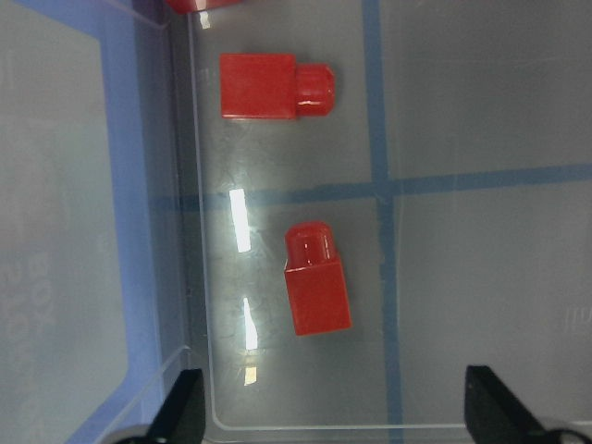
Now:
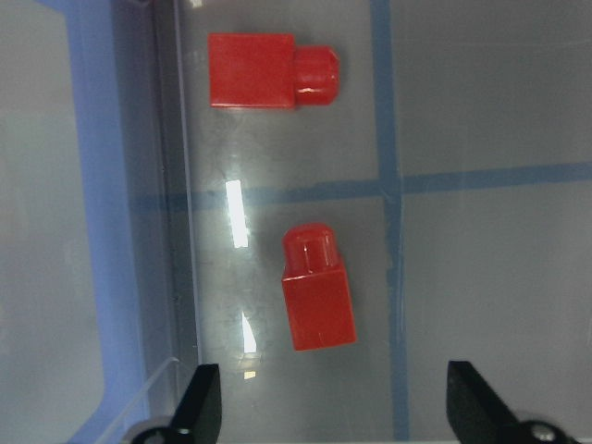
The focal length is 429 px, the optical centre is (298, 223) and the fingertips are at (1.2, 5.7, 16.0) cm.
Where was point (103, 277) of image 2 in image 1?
[127, 267]
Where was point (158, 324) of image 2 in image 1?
[173, 313]
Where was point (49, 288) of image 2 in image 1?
[85, 273]
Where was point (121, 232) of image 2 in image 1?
[142, 229]
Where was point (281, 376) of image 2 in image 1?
[285, 361]
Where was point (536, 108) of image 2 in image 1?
[516, 117]
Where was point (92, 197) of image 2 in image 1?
[119, 197]
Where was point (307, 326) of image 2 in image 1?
[307, 312]
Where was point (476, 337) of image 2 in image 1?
[464, 326]
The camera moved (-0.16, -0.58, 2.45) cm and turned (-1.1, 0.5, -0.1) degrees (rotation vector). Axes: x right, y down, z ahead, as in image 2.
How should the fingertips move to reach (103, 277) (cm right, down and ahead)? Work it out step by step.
Match in image 1: (127, 267)
Lens distortion: small
Corrected for the turn = (127, 267) rotated by (1.1, -0.5, 0.1) degrees = (123, 259)
Parallax in x = 123 − 103 = 20 px
Pixels from centre = 123 − 298 = -175 px
Depth = (focal length × move right − pixels from centre × move ahead) / parallax = (429 × (-0.16) − (-175) × 2.45) / 20 = (-68.64 − (-428.75)) / 20 = 360.11 / 20 = 18.0 cm
Right of the camera = (x − centre x) × depth / focal length = (103 − 298) × 18.0 / 429 = -8.2 cm
Down from the camera = (y − centre y) × depth / focal length = (277 − 223) × 18.0 / 429 = 2.3 cm
Offset = (right, down, depth) − fingertips = (-8.2, 2.3, 18.0) − (1.2, 5.7, 16.0) = (-9.4, -3.4, 2.0) cm
Between the fingers? no
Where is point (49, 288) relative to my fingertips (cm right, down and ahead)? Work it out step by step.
Match in image 1: (85, 273)
Lens distortion: small
Corrected for the turn = (85, 273) rotated by (1.1, -0.5, 0.1) degrees = (81, 264)
Parallax in x = 81 − 49 = 32 px
Pixels from centre = 81 − 298 = -217 px
Depth = (focal length × move right − pixels from centre × move ahead) / parallax = (429 × (-0.16) − (-217) × 2.45) / 32 = (-68.64 − (-531.65)) / 32 = 463.01 / 32 = 14.5 cm
Right of the camera = (x − centre x) × depth / focal length = (49 − 298) × 14.5 / 429 = -8.4 cm
Down from the camera = (y − centre y) × depth / focal length = (288 − 223) × 14.5 / 429 = 2.2 cm
Offset = (right, down, depth) − fingertips = (-8.4, 2.2, 14.5) − (1.2, 5.7, 16.0) = (-9.6, -3.5, -1.5) cm
Between the fingers? no
